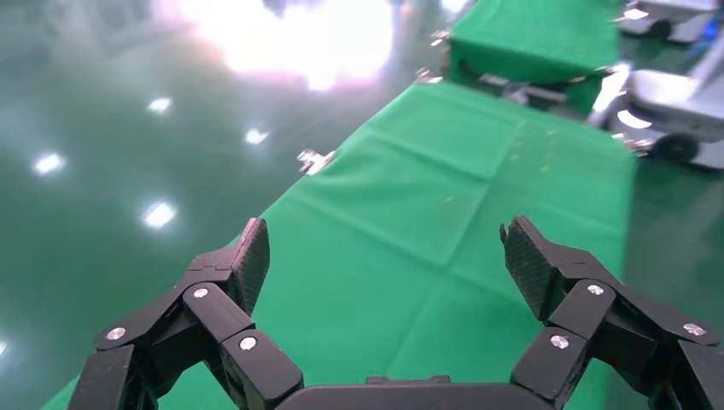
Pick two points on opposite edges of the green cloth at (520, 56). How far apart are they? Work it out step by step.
Actual size ~ 60.9 cm
Edge pixels: (450, 56), (617, 56)
Apparent size = 617 - 450 = 167 px
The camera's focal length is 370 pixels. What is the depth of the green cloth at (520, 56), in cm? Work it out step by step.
Depth = focal length * actual size / apparent size = 370 * 60.9 / 167 = 134.9 cm
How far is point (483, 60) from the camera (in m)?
1.359
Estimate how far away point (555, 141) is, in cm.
91.1
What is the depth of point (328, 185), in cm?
72.8
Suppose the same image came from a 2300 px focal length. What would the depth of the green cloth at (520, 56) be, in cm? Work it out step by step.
Depth = focal length * actual size / apparent size = 2300 * 60.9 / 167 = 838.7 cm
